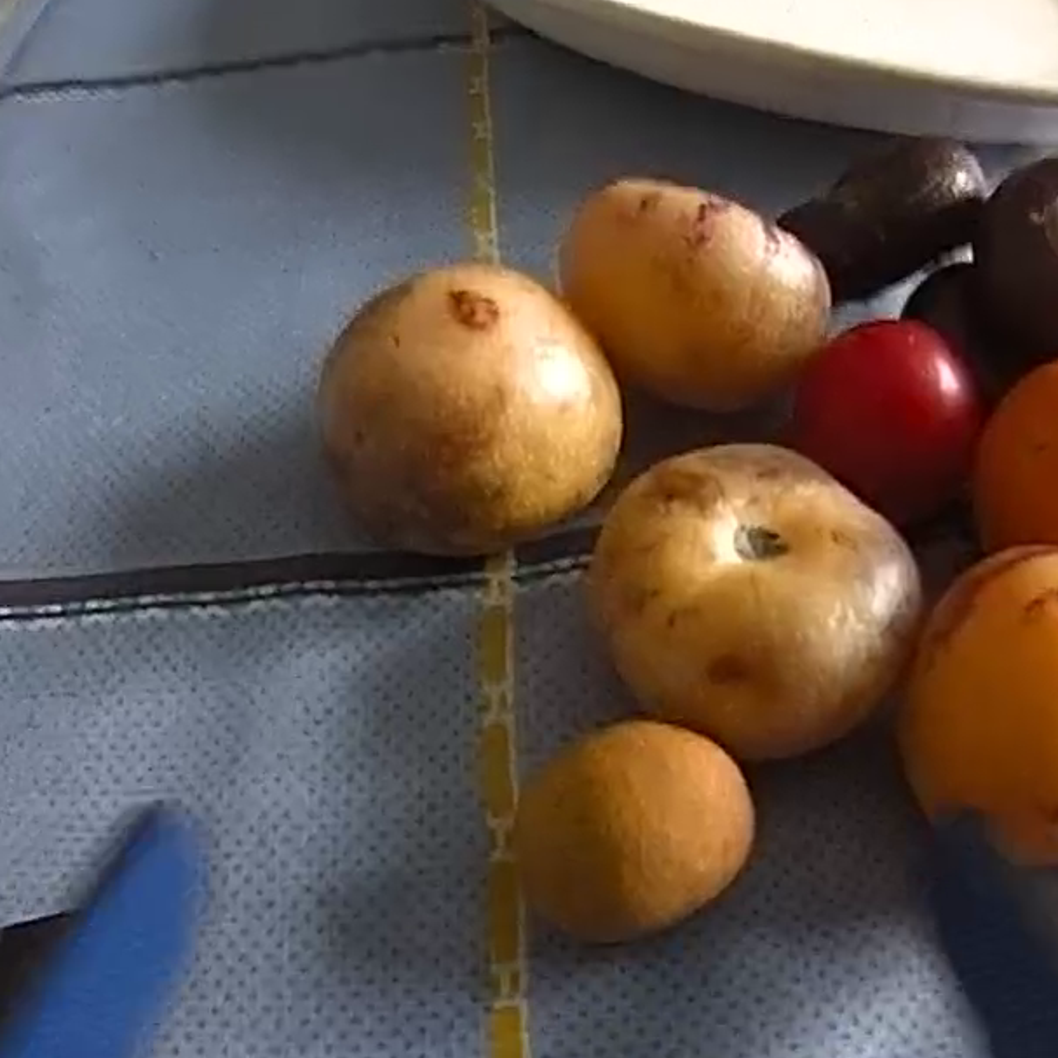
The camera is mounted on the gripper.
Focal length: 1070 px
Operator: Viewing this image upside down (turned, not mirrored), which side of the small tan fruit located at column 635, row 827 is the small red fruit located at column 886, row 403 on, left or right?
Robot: left
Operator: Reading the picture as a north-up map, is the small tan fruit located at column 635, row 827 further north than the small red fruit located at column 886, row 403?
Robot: no
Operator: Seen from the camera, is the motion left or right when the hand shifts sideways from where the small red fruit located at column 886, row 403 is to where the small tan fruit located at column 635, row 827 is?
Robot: left
